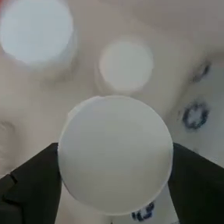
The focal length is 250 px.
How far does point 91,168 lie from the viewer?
102 mm

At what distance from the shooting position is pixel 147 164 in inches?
4.08

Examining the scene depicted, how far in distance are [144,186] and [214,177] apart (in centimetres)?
3.4

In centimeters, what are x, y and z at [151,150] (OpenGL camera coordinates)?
(1.6, -1.5, -10.4)

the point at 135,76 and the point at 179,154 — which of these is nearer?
the point at 179,154

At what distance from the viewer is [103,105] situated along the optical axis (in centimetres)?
10.3

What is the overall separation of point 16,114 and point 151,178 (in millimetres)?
158

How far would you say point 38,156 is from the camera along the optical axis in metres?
0.088

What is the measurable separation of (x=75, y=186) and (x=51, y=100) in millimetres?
146

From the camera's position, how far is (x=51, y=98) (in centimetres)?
23.4

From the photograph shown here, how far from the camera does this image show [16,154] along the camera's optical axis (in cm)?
21.5

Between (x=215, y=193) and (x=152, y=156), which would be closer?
(x=215, y=193)

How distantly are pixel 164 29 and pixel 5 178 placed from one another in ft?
0.636

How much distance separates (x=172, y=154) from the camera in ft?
0.319

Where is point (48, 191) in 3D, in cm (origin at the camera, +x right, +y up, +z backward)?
(-2.1, -2.7, -8.2)

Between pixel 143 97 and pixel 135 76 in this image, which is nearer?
pixel 135 76

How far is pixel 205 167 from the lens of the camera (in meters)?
0.083
